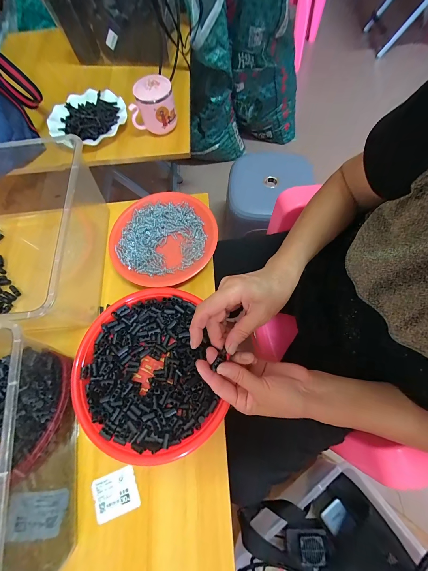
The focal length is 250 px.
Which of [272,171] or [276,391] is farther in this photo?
[272,171]

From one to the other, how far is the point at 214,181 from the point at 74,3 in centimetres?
76.4

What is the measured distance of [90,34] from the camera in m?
0.65

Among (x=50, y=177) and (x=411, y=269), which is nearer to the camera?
(x=411, y=269)

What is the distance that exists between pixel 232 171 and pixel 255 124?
0.53 m

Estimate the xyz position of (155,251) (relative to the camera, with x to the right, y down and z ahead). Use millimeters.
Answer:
(-108, -63, 458)

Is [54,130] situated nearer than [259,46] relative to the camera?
Yes

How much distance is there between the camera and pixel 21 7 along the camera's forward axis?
35.27 inches

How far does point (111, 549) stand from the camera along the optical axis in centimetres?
31.1

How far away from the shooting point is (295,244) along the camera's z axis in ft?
1.06

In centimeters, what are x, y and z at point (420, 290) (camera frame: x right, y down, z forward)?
(20.3, 0.5, 24.2)

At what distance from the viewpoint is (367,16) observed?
1.35 m

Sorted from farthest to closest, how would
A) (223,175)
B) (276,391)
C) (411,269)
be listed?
(223,175)
(276,391)
(411,269)

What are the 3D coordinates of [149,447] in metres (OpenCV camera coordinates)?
(-0.086, 0.218, 0.330)

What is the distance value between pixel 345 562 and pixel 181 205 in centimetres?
73.3

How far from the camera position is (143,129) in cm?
56.9

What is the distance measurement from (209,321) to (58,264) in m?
0.20

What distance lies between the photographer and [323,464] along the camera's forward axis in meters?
0.52

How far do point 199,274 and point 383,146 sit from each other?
1.004 feet

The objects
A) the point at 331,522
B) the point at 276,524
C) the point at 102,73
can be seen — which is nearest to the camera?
the point at 276,524

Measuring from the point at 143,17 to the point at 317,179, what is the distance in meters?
0.68

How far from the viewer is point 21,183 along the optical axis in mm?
562

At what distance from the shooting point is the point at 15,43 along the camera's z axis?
78.4 centimetres
